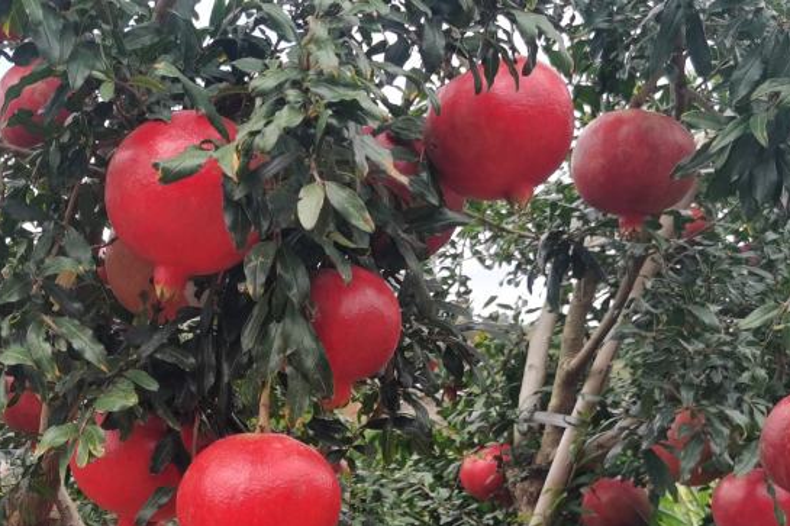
Roughly how long would you say the red pomegranate near (x=171, y=206) is? Round it. Don't use digits.
=> Twelve centimetres.
What depth does the camera see the red pomegranate near (x=171, y=206) at? Round it. Don't use digits.
=> One hundred seven centimetres.
